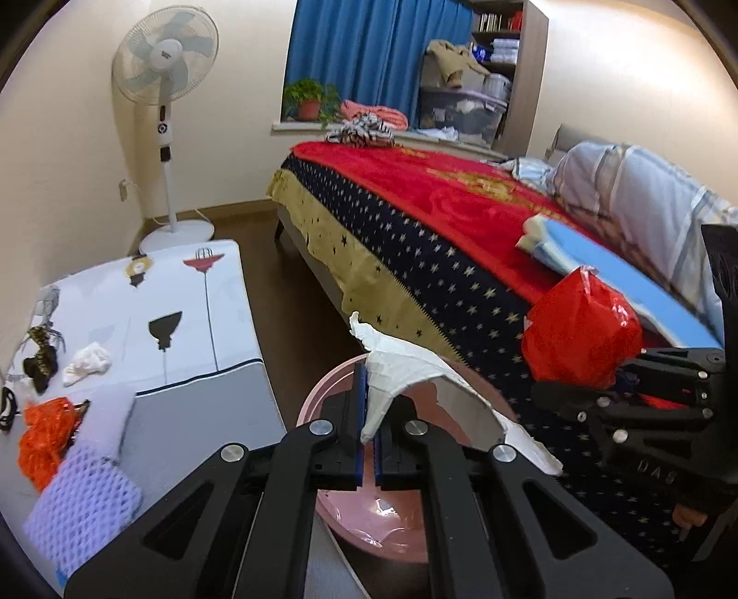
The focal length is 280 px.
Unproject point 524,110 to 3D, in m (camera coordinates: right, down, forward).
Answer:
(1.384, -1.716, 1.842)

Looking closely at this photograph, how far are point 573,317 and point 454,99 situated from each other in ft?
7.729

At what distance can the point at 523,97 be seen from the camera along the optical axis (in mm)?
1749

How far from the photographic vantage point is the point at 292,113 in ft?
4.711

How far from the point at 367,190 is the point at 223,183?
1.164 m

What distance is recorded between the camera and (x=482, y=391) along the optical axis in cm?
32.0

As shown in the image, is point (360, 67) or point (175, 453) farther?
point (360, 67)

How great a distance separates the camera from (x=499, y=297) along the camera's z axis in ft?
0.962

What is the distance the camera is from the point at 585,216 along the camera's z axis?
0.591 meters

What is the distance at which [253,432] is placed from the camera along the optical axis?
0.753 ft

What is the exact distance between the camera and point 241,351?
301 mm

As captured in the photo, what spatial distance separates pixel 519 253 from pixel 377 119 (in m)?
0.755

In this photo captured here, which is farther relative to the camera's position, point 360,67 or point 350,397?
point 360,67

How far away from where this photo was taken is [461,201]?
45.5 cm

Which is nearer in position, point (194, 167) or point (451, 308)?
point (451, 308)

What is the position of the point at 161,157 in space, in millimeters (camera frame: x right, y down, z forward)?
(-890, -612, 850)

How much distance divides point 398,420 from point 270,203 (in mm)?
1625

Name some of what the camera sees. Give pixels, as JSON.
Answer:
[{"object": "crumpled orange wrapper", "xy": [41, 442]}, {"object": "purple foam net", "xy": [83, 497]}]
